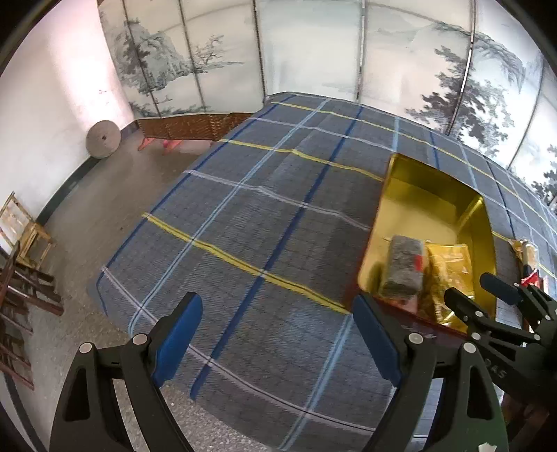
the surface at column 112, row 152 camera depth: 1824 millimetres.
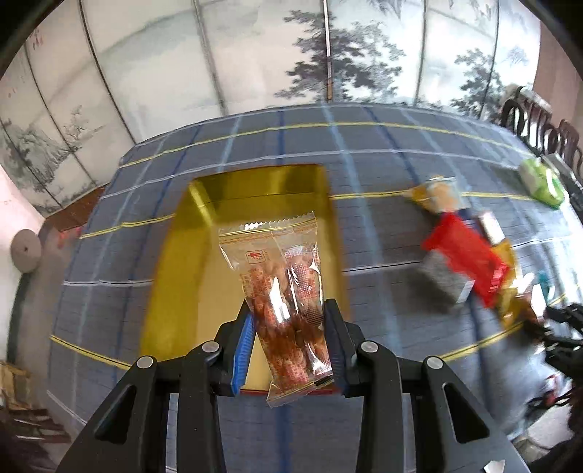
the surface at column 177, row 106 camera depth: 790 millimetres.
